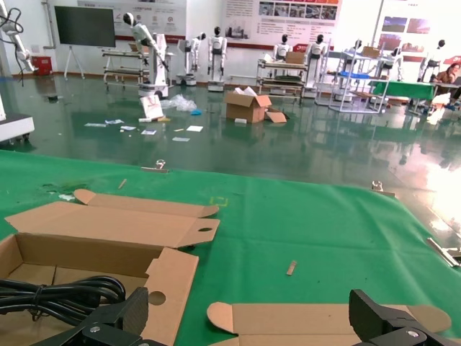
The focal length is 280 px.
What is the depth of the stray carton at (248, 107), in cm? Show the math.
Real size ~ 56.8 cm
Edges: (227, 106), (265, 109)
Size in pixels = sqrt((265 - 227)**2 + (109 - 106)**2) = 38 px
Depth = focal length * real size / size in pixels = 280 * 56.8 / 38 = 418.5 cm
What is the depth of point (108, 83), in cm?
584.2
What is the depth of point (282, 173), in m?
2.73
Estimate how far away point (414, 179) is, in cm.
281.8
